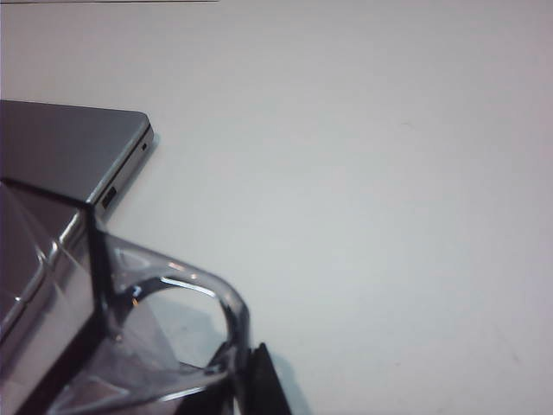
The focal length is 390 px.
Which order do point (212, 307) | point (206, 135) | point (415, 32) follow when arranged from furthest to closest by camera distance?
point (415, 32)
point (206, 135)
point (212, 307)

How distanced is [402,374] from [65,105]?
10.75 inches

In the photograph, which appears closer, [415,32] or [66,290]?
[66,290]

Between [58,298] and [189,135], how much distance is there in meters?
0.13

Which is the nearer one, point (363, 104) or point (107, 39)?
point (363, 104)

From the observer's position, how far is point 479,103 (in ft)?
0.89

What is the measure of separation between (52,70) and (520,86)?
389mm

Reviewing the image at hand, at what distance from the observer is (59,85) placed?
34.1 cm

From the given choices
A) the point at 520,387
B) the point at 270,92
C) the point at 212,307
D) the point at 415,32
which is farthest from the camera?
the point at 415,32

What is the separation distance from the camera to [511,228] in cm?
20.4

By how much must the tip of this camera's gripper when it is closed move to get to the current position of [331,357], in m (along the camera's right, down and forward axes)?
(0.030, 0.028, 0.075)

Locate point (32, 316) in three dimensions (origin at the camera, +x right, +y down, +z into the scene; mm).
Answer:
(-118, 52, 187)

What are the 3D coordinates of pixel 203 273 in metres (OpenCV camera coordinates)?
(-0.040, 0.035, 0.203)

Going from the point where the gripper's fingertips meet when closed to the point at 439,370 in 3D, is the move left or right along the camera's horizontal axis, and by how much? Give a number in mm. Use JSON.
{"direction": "right", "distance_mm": 74}

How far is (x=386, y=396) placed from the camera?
15.9 centimetres

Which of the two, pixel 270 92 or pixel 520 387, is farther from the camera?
pixel 270 92

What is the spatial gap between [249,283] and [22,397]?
0.362ft

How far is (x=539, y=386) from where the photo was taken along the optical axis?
0.510ft

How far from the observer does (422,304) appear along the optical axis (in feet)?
0.60

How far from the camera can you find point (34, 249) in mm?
200

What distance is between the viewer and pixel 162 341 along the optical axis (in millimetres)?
184

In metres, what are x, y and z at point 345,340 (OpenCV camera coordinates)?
(0.028, 0.059, 0.175)

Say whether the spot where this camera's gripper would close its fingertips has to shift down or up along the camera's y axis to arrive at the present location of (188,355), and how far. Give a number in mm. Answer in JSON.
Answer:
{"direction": "down", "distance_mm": 30}

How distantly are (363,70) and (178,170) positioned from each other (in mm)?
166

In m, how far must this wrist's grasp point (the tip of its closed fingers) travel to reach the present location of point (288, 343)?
0.09

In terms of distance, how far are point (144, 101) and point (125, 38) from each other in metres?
0.12

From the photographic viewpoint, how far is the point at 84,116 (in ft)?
0.88
